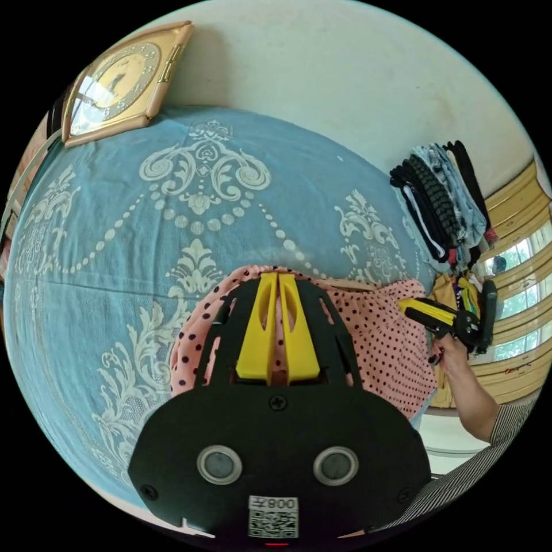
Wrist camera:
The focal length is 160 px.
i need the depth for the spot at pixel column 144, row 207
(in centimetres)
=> 21.1 centimetres.
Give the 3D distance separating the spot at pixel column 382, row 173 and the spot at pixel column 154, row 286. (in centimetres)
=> 110.7 centimetres.
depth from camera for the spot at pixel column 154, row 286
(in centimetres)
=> 19.4 centimetres.
